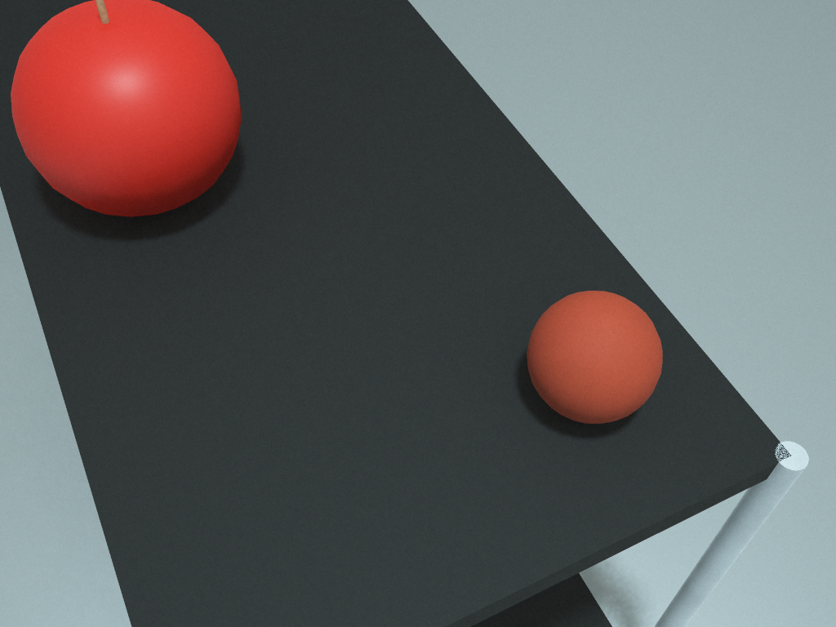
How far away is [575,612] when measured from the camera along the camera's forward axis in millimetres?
454

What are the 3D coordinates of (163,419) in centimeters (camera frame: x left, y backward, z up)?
(7.8, -27.4, -3.2)

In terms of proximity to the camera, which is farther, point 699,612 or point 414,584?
point 699,612

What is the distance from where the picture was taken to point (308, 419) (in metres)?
0.275

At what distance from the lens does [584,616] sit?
453 mm

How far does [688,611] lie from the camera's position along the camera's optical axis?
1.189 ft

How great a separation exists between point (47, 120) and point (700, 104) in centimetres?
57.6

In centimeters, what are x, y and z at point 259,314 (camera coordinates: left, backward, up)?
(5.3, -30.0, 0.0)

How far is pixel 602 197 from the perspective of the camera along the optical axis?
657mm

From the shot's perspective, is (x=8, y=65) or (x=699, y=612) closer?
(x=8, y=65)

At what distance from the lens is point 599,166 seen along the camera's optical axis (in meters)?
0.678

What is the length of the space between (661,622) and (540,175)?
0.652ft

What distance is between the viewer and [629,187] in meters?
0.664

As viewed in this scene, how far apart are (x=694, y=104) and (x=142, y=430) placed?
23.12 inches

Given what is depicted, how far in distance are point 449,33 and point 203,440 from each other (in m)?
0.589

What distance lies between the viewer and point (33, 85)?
27.9 cm

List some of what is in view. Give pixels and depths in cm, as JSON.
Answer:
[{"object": "ball", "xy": [594, 357], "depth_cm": 24.9}]

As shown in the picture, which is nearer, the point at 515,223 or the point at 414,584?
the point at 414,584
